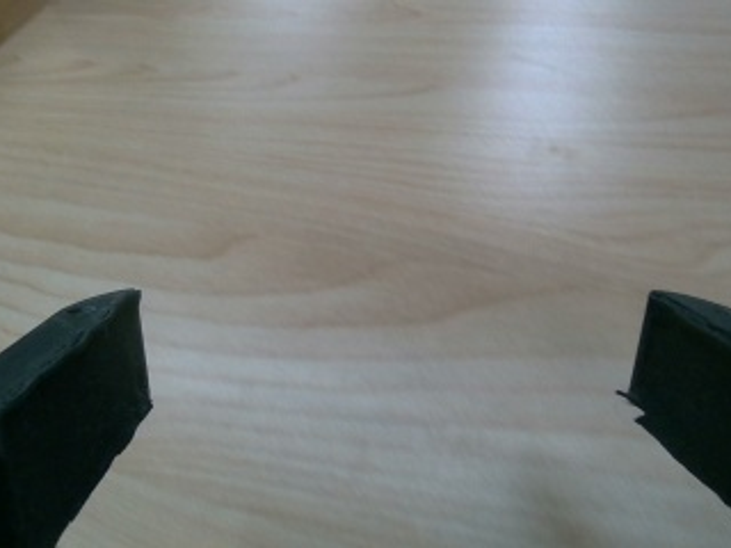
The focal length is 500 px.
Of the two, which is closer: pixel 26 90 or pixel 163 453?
pixel 163 453

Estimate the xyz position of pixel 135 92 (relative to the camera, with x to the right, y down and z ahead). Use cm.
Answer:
(-11.3, -8.9, 23.8)

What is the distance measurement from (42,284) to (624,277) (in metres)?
0.20

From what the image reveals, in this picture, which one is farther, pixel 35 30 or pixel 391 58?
pixel 35 30

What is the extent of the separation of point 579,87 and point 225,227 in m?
0.15

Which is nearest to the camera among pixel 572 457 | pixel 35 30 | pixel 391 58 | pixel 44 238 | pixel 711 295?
pixel 572 457

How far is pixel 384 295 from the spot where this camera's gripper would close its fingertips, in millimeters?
45

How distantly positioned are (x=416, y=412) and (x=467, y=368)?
0.02 meters

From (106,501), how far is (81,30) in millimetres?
273

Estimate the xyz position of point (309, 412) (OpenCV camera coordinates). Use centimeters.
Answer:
(-1.6, 3.8, 13.7)

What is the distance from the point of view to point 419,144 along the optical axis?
196mm

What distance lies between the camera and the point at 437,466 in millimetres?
126

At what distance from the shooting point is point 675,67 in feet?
0.69

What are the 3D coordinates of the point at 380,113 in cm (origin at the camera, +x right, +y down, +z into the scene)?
(0.6, -6.8, 21.1)

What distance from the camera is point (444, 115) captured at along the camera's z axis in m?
0.21

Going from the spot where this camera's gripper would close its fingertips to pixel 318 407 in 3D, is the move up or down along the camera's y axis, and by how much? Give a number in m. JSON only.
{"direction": "down", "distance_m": 0.031}

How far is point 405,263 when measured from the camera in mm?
164

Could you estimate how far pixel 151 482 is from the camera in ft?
0.42

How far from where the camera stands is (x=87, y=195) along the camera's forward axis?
0.651 feet

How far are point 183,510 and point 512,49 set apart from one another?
224 millimetres

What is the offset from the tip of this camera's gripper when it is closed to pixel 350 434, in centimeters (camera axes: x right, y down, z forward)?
(-0.8, 3.7, 2.0)

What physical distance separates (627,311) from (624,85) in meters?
0.11

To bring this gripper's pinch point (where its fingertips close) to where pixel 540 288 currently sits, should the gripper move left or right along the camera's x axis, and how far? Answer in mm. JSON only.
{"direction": "right", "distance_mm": 49}

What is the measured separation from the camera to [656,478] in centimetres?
12.0

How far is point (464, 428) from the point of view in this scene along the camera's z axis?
0.430ft

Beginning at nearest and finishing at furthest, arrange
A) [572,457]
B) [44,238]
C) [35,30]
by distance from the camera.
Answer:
[572,457], [44,238], [35,30]

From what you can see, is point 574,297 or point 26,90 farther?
point 26,90
